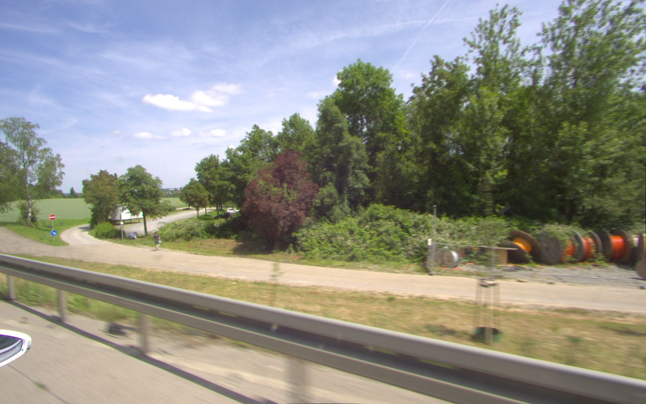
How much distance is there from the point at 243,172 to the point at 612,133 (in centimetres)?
3301

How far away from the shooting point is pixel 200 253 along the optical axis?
97.2 feet

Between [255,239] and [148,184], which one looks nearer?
[255,239]

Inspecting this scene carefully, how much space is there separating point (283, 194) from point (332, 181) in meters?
5.27

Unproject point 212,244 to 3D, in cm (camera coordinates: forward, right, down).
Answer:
(3413, -1150, 356)

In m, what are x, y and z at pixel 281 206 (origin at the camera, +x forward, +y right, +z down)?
(27.97, -3.55, -0.15)

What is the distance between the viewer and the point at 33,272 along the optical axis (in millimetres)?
4739

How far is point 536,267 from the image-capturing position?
893 inches

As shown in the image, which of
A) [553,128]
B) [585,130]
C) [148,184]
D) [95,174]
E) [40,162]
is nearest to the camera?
[585,130]

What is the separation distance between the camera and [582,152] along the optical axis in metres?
24.3

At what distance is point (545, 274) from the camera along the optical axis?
20773 millimetres

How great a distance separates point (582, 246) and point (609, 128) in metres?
9.73

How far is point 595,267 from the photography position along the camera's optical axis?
22405mm

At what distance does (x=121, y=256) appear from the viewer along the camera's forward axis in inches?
1125

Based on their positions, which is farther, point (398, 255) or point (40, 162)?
point (40, 162)

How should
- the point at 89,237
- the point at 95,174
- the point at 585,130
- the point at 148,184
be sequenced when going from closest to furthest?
1. the point at 585,130
2. the point at 148,184
3. the point at 89,237
4. the point at 95,174

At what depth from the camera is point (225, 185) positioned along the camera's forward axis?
37.4 metres

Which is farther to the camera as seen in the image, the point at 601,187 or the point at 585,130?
the point at 601,187

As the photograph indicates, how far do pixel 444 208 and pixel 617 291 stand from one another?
1503 centimetres

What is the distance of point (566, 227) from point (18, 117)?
66.9 metres

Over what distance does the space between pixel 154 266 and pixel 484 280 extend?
22426 millimetres

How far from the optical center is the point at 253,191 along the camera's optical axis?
27816mm

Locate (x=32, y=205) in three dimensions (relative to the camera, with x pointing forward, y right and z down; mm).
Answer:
(49768, -43762, -403)
